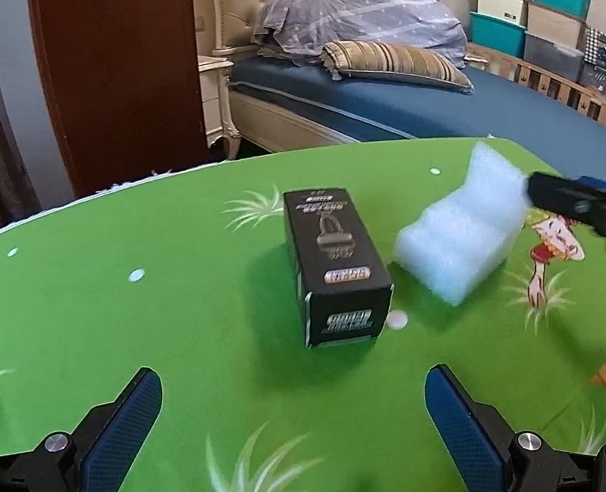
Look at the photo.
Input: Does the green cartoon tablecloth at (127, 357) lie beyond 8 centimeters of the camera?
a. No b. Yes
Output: b.
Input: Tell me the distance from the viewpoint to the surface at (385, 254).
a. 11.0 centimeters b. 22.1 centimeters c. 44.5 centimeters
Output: b.
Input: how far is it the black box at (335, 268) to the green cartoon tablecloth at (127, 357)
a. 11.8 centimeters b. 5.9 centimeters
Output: a.
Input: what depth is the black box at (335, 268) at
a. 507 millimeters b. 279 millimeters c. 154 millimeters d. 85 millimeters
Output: c.
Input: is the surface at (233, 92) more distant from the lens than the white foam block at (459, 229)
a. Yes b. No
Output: a.
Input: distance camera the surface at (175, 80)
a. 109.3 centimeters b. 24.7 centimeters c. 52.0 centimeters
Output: c.
